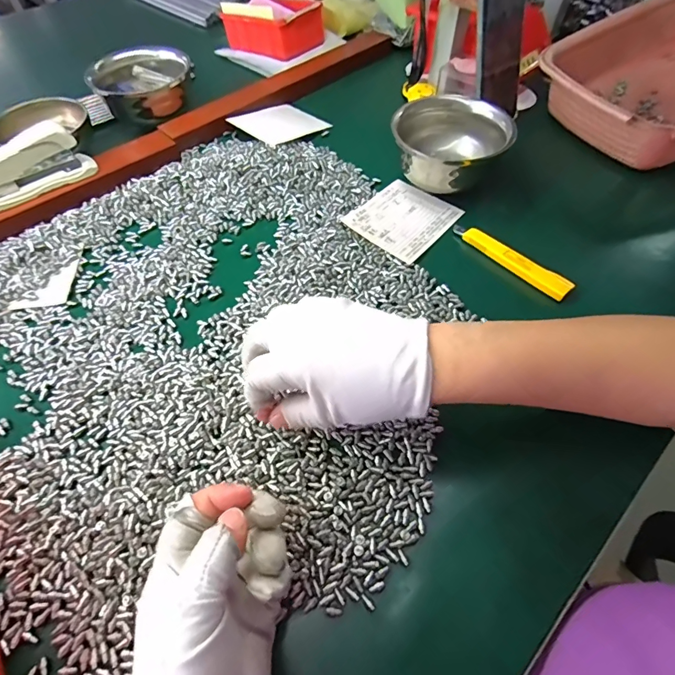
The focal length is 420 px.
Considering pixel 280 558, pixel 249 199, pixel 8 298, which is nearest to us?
pixel 280 558

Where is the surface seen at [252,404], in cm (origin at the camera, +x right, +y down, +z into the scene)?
(-5.6, 4.4, 27.4)

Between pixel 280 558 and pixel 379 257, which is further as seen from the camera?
pixel 379 257

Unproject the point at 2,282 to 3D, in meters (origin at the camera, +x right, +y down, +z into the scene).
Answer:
(-0.319, -0.052, 0.397)

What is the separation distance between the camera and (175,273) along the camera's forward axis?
40.6 cm

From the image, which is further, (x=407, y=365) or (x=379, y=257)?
(x=379, y=257)

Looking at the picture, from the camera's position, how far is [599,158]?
0.512 m

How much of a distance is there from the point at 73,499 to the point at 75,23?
879mm

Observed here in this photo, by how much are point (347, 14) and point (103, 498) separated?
29.84 inches

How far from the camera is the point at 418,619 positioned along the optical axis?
0.820 ft

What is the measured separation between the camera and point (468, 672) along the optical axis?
23.9cm

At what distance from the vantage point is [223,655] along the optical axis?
0.182 m

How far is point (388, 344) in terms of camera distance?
24.3 centimetres

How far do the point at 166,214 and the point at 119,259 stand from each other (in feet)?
0.243

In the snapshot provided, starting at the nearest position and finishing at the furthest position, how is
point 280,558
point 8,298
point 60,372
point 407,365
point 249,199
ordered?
point 280,558
point 407,365
point 60,372
point 8,298
point 249,199

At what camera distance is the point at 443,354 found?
0.790 feet

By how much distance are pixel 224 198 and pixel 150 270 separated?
11.9 cm

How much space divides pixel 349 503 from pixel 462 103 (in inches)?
16.94

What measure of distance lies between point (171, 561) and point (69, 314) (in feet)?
0.899

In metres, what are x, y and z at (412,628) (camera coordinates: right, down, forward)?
(0.044, 0.173, 0.248)

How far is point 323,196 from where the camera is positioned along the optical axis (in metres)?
0.468

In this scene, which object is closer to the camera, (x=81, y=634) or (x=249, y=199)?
(x=81, y=634)

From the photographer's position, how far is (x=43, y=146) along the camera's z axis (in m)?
0.432
